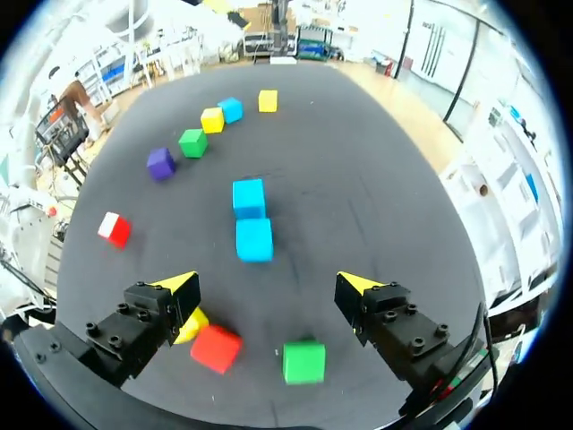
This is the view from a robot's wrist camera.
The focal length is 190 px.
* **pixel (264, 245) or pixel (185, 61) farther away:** Pixel (185, 61).
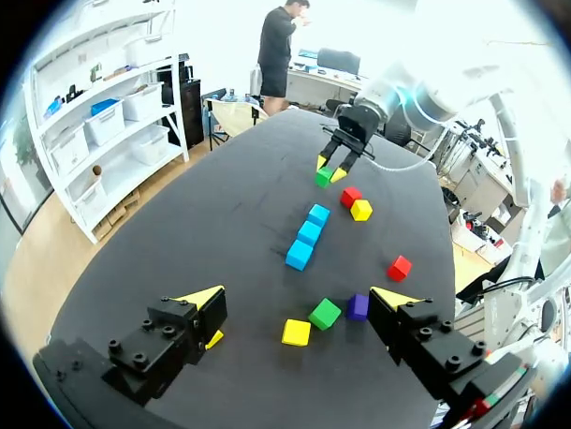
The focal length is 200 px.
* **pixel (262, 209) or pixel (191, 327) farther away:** Pixel (262, 209).
